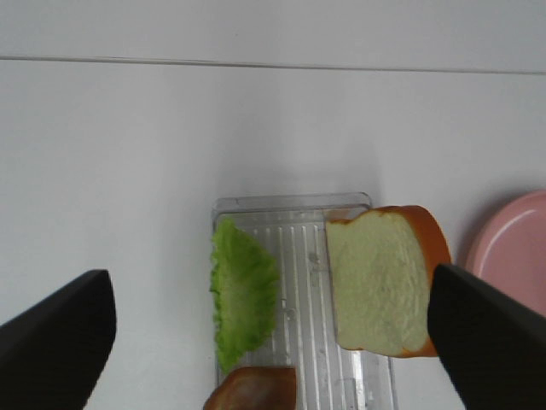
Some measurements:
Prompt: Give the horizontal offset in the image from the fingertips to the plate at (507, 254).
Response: 8.9 inches right, approximately.

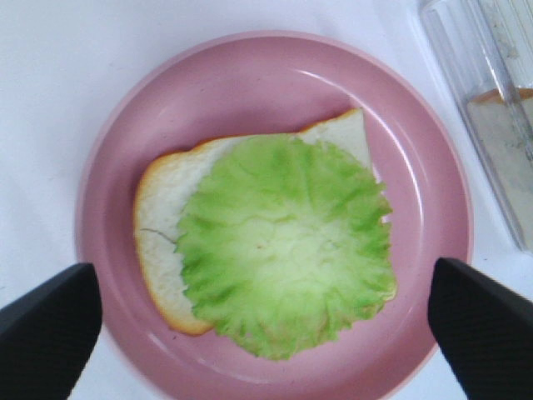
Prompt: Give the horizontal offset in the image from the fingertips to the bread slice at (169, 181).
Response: 1.8 inches left, approximately.

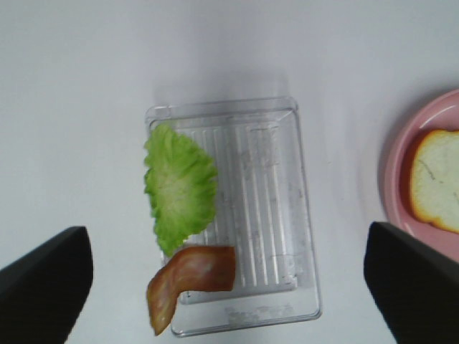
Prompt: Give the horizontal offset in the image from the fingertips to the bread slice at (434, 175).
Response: 8.0 inches right, approximately.

